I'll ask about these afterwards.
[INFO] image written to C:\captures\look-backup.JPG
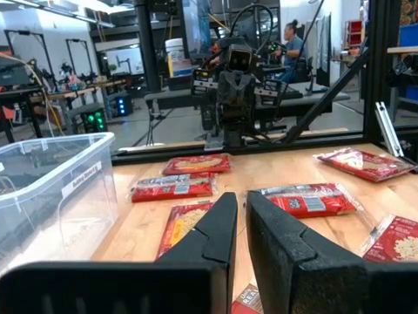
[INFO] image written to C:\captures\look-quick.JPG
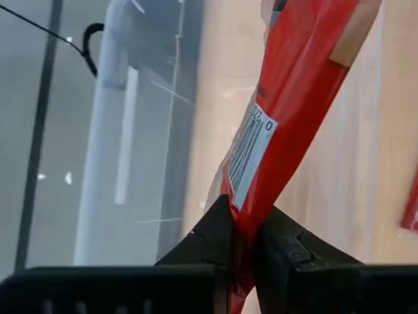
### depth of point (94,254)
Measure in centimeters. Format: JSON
{"estimate_cm": 20.2}

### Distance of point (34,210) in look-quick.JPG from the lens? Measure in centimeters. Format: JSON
{"estimate_cm": 143.3}

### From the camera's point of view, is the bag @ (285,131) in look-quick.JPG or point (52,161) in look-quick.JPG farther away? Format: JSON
{"estimate": "point (52,161) in look-quick.JPG"}

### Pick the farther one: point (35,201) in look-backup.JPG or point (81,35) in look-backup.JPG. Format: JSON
{"estimate": "point (81,35) in look-backup.JPG"}

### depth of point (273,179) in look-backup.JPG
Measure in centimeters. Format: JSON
{"estimate_cm": 58.4}

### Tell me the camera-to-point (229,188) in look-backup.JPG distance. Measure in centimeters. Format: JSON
{"estimate_cm": 56.7}

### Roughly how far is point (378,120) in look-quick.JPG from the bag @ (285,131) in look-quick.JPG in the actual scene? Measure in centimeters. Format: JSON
{"estimate_cm": 26.3}

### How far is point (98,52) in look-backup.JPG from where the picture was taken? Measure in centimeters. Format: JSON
{"estimate_cm": 520.0}

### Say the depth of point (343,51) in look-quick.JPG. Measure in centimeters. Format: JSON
{"estimate_cm": 6.0}

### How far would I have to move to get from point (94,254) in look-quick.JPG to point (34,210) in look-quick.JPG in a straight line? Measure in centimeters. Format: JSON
{"estimate_cm": 148.0}

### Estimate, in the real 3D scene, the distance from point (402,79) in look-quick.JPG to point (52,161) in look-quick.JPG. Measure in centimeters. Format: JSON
{"estimate_cm": 151.8}

